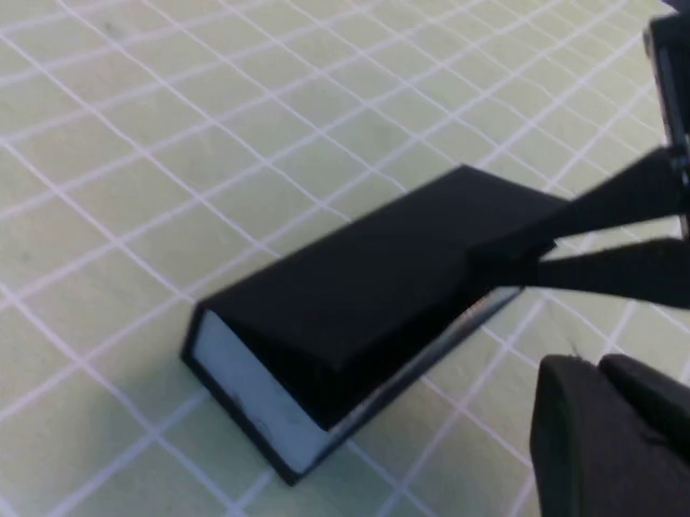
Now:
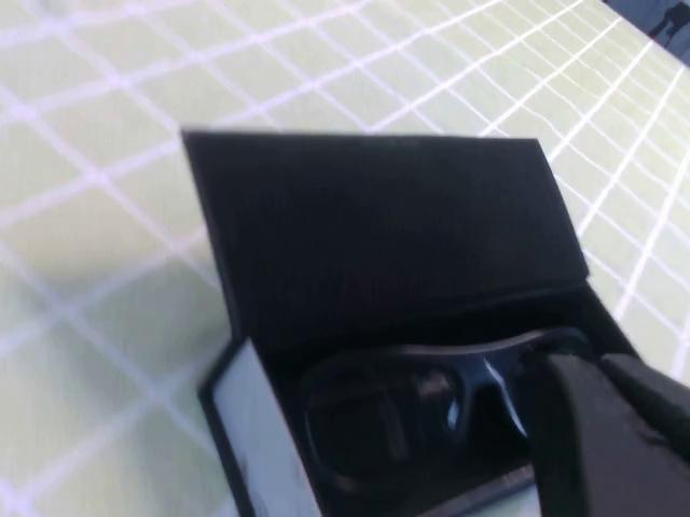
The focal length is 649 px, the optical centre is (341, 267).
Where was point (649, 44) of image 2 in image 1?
[668, 11]
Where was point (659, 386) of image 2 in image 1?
on the gripper
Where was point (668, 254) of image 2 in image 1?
hidden
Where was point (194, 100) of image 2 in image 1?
[222, 91]
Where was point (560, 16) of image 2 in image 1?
out of view
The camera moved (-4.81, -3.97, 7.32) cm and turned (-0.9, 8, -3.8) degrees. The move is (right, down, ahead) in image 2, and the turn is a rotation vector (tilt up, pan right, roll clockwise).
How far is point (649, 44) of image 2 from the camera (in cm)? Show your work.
In image 1: (668, 11)
Lens distortion: small
Corrected for the turn = (668, 11) rotated by (0.9, -8, 3.8) degrees = (578, 33)
Disparity in x = 578 - 649 = -71 px
Pixels from centre = 578 - 341 = 237 px
Depth = (focal length * move right - pixels from centre * move ahead) / disparity = (649 * (-4.81) - 237 * 7.32) / (-71) = (-3121.69 - 1734.84) / (-71) = -4856.53 / (-71) = 68.4 cm
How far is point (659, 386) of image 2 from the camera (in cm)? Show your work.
In image 1: it moves with the camera, so can't triangulate
Depth by eye ~ 9.6 cm
